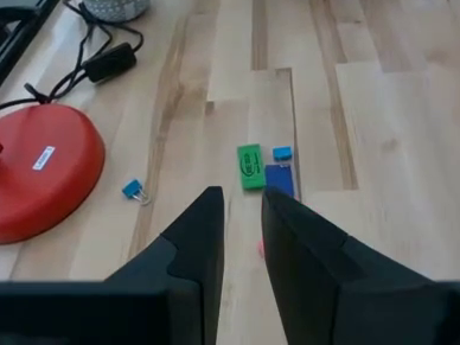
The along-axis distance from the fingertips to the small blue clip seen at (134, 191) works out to 193 millimetres.
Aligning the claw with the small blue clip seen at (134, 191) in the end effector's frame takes 72 millimetres to the left and 100 millimetres down.
